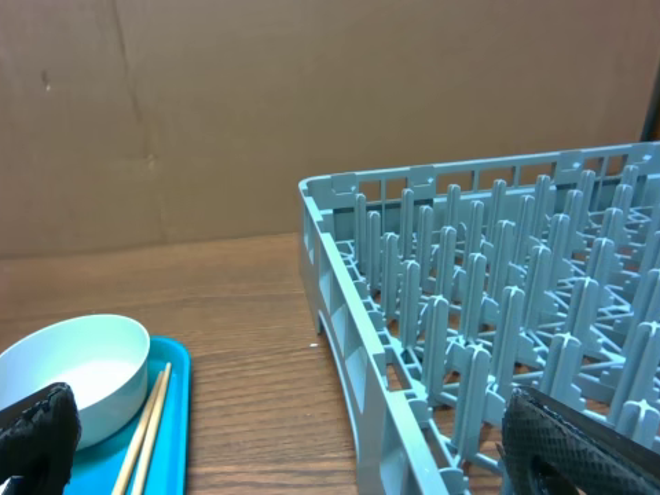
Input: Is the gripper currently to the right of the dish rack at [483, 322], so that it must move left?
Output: Nope
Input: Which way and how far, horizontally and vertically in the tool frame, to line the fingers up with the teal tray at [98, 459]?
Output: To center the teal tray at [98, 459] on the tool axis, the gripper moves 13.3cm to the left and 19.2cm down.
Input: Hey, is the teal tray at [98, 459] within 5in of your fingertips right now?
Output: Nope
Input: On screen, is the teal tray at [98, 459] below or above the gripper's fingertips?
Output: The teal tray at [98, 459] appears below the gripper's fingertips in the image.
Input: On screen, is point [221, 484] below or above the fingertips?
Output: Point [221, 484] appears below the fingertips in the photo.
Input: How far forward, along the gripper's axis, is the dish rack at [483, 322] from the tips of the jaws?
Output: 25.8cm in the pointing direction.
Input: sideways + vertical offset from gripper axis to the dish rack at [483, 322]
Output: Move the gripper 16.9cm to the right and 15.3cm down.
